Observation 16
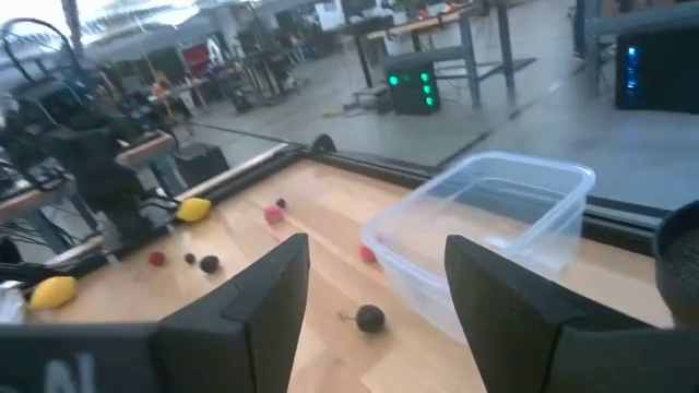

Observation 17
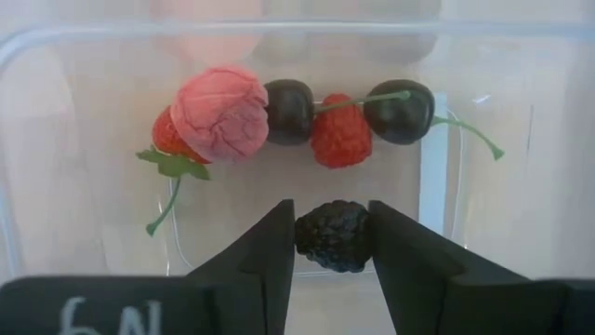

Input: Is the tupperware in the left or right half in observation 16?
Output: right
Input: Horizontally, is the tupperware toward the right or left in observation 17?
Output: left
